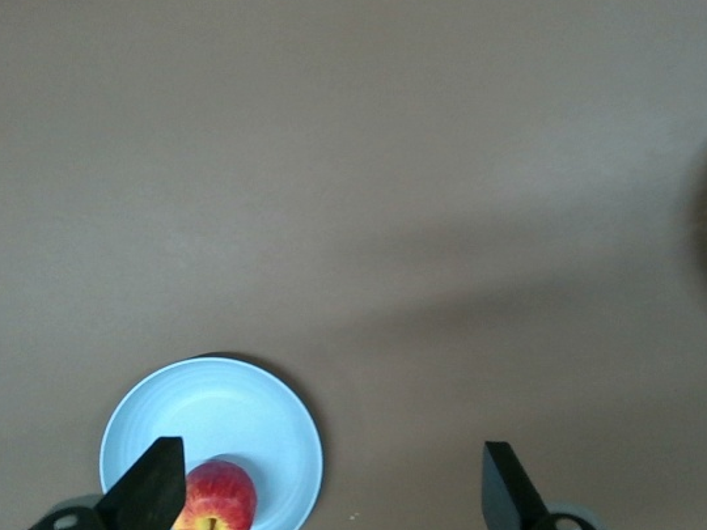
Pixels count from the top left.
[INFO] distance from the apple located at <216, 507> to the blue plate located at <225, 411> (cm): 8.5
[INFO] point-to-point distance pixel <118, 186>–pixel <485, 425> (cm): 41.6
[INFO] distance camera to the blue plate located at <225, 411> (cm): 47.6
[INFO] depth to pixel <276, 104> (cm): 47.6
[INFO] the apple located at <216, 507> distance to camera (cm): 42.2
[INFO] pixel <118, 186> depth from viewpoint (cm): 47.2
[INFO] distance camera to pixel <589, 428> (cm): 49.6
[INFO] pixel <576, 287> depth from viewpoint (cm): 49.2
